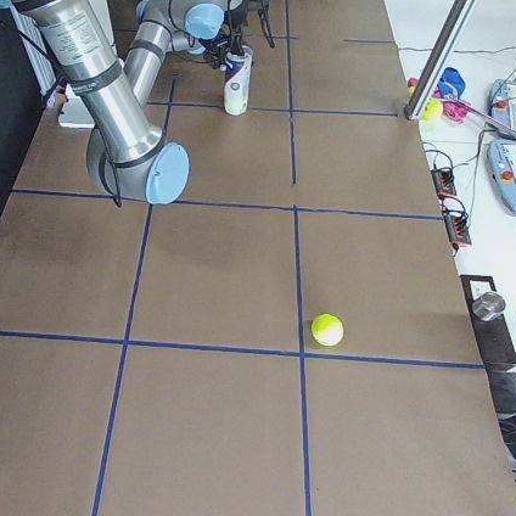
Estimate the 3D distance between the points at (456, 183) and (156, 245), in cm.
96.3
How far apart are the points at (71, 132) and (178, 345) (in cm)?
76.8
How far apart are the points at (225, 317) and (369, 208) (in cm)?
51.1
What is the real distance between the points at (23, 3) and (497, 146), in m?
1.479
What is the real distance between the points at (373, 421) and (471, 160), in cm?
97.6
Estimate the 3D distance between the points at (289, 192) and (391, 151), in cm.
36.2
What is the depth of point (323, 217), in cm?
122.5
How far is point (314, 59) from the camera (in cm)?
162.7
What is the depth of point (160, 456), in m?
0.891
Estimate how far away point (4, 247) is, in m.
1.162
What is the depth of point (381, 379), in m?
0.977
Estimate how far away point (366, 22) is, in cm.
176.5
